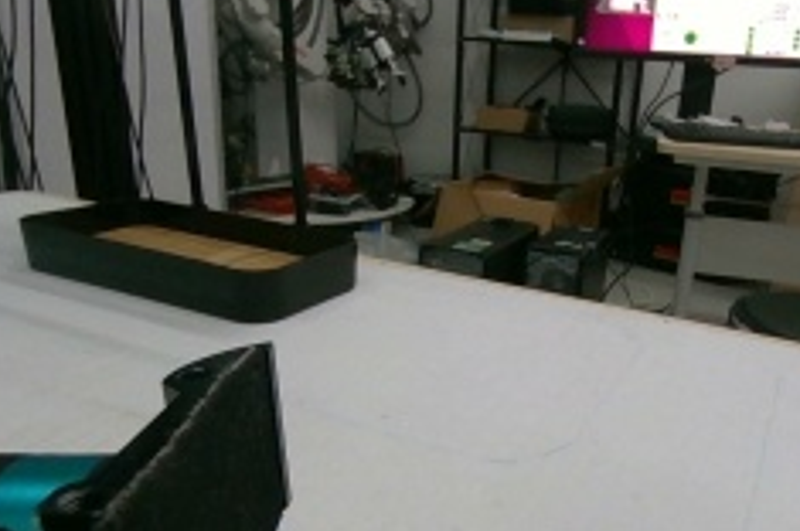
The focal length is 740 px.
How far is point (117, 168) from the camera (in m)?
1.31
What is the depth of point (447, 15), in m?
3.25
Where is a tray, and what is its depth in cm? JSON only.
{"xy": [216, 277], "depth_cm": 39.2}
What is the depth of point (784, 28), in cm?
159.7
